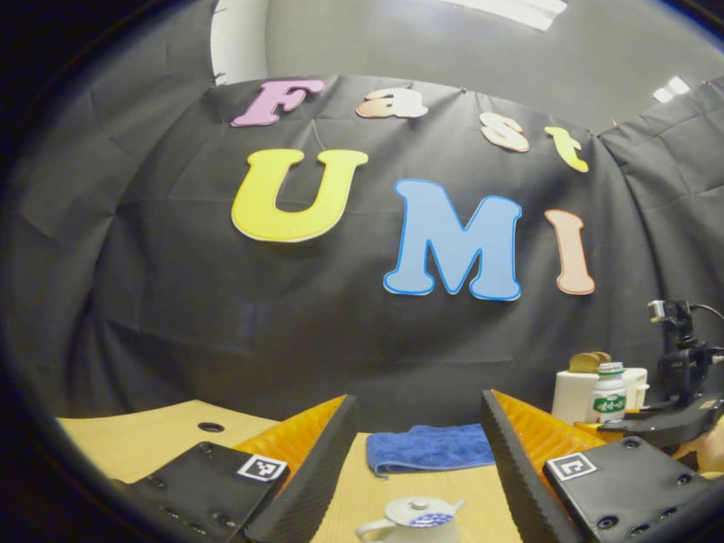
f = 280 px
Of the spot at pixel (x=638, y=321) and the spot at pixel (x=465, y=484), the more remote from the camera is the spot at pixel (x=638, y=321).
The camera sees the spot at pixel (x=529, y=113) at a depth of 89.0 centimeters.
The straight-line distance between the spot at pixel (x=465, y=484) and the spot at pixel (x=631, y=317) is 80.3 centimeters.
